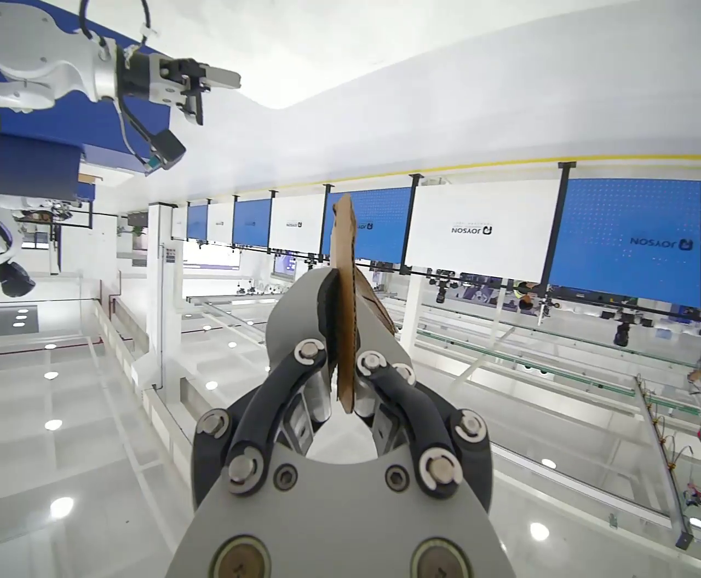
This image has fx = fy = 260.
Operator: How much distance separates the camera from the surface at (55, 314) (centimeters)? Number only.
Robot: 710.4
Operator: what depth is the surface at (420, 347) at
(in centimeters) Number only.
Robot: 624.9
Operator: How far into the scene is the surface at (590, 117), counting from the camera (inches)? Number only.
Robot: 53.6
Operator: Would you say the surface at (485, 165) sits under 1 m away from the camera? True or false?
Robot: False.
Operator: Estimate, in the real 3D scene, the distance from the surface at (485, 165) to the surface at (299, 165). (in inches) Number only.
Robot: 79.1
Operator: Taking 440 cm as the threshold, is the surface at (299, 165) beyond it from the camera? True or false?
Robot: False.
